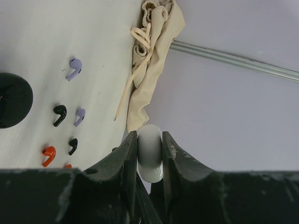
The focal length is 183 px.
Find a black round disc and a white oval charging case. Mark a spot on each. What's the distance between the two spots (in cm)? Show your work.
Black round disc: pixel (12, 100), depth ≈ 15.2 cm
White oval charging case: pixel (149, 161), depth ≈ 13.5 cm
Gap across the image ≈ 12.6 cm
Depth gap = 15.2 - 13.5 = 1.7 cm
Total distance = √(gap across the image² + depth gap²) = √(12.6² + 1.7²) = 12.7 cm
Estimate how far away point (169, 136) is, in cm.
12.7
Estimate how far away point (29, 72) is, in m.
0.19
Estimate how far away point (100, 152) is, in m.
0.50
